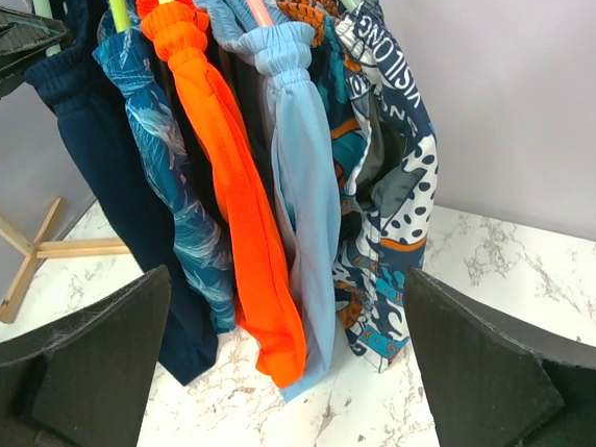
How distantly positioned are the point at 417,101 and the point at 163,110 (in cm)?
19.2

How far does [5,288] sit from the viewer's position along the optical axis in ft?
2.533

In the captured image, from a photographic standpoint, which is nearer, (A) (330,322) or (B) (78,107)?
(B) (78,107)

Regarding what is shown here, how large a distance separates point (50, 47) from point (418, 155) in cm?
30.4

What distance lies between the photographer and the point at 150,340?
0.128 metres

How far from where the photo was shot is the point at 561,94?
50.1 centimetres

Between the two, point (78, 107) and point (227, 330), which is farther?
point (227, 330)

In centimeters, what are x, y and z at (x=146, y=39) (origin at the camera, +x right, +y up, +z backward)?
(-11.7, 14.2, -30.9)

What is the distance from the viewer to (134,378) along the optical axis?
0.115 m

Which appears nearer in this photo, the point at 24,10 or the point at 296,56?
the point at 296,56

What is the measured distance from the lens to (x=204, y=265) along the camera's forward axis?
1.386ft

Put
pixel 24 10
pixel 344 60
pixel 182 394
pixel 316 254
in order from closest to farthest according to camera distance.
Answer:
pixel 344 60 < pixel 316 254 < pixel 182 394 < pixel 24 10

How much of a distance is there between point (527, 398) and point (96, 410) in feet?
0.296

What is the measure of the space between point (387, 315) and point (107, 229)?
566 mm

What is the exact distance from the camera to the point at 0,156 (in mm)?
715

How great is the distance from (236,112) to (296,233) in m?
0.138

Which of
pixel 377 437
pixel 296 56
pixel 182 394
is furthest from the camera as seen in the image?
pixel 182 394

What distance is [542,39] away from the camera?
0.461m

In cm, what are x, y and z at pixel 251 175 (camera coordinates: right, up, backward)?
(-3.8, 3.9, -33.0)

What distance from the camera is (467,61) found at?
51.3 centimetres

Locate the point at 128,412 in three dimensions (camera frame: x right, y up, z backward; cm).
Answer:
(-4.6, -5.2, -11.0)

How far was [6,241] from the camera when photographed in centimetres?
75.1

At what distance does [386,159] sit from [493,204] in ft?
1.374
